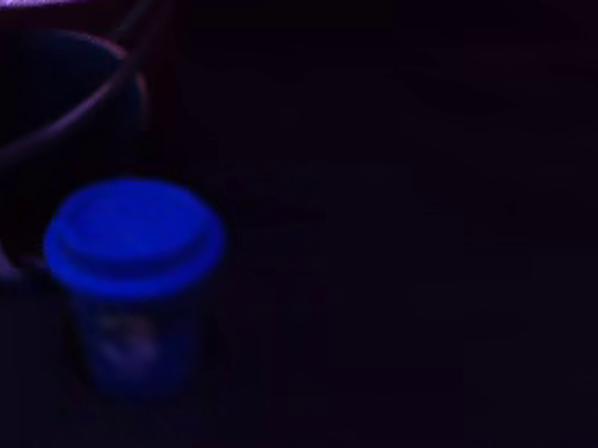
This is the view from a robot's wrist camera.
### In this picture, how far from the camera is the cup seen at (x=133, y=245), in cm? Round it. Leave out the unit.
19

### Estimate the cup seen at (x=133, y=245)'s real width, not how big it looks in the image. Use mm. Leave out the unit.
28

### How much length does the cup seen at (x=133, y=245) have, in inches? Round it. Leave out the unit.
2

